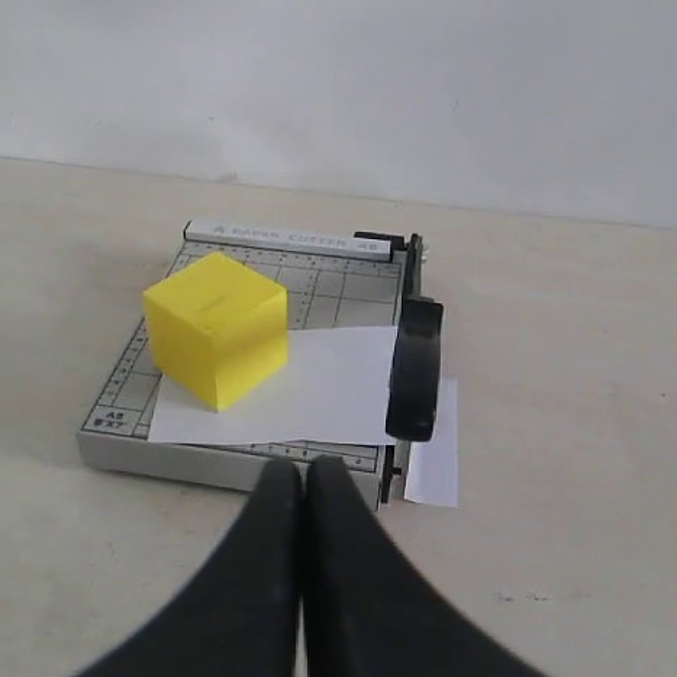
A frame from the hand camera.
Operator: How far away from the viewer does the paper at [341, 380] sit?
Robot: 44.5cm
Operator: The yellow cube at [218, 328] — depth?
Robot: 39.4cm
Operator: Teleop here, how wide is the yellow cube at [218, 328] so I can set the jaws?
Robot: 9.3cm
